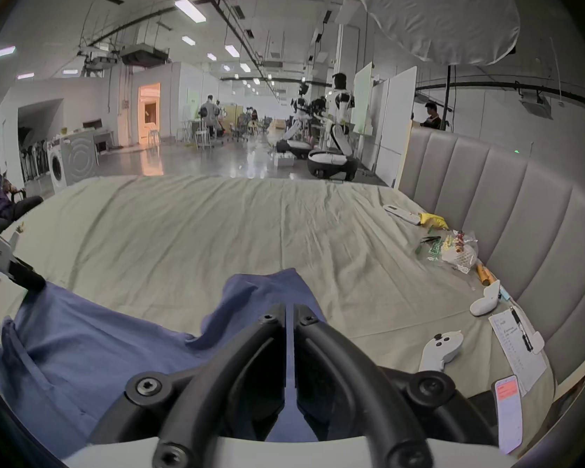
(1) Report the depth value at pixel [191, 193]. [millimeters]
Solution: 662
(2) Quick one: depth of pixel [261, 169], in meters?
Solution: 2.963
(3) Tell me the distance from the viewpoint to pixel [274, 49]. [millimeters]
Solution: 4941
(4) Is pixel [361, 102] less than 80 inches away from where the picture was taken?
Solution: No
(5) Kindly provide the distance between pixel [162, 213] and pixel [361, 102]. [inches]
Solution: 154.5
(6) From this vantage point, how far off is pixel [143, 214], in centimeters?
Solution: 49.5
